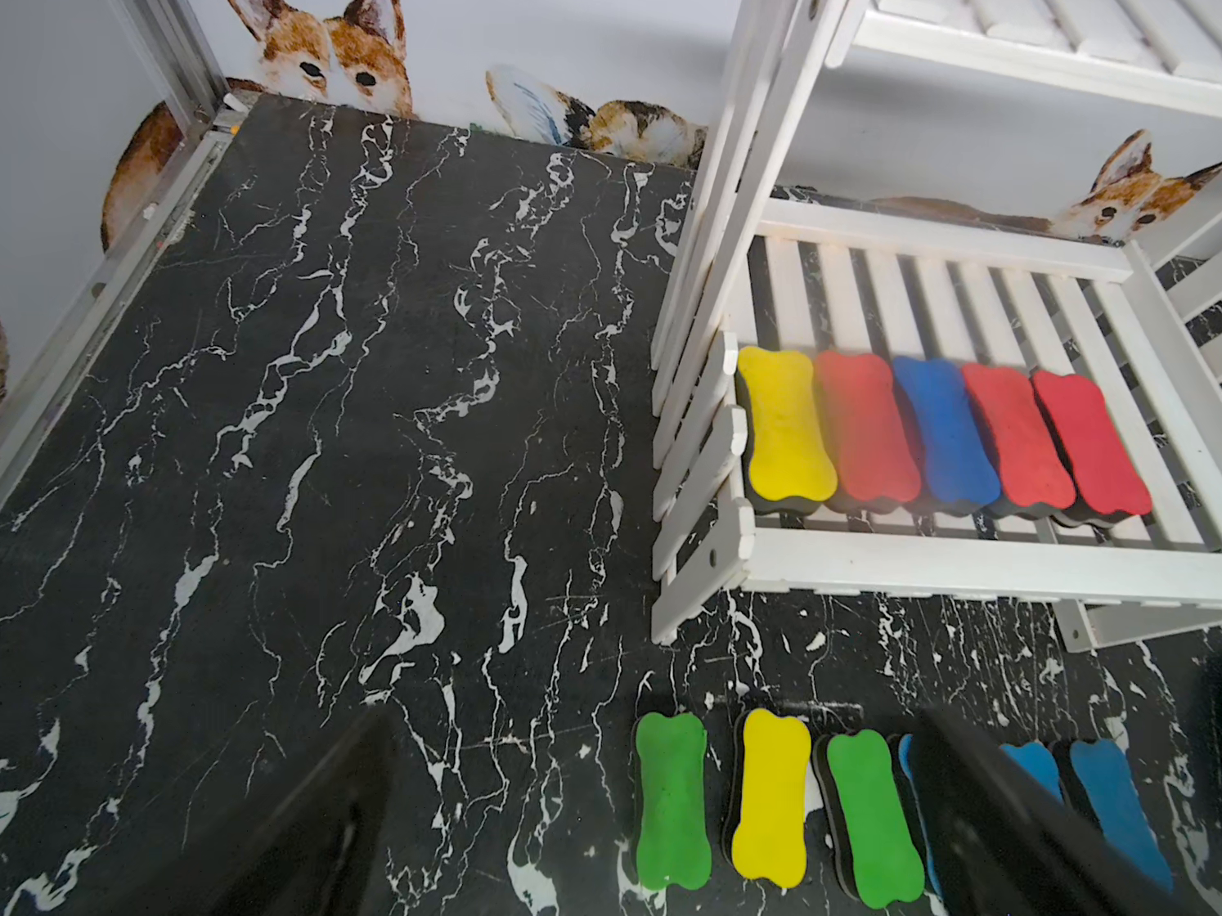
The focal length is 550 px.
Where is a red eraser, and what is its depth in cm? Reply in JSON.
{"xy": [1035, 481], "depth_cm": 23.8}
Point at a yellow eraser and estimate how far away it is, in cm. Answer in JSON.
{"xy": [767, 838], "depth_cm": 27.9}
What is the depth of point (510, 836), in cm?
27.6
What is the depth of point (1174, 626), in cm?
31.2
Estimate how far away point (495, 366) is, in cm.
40.2
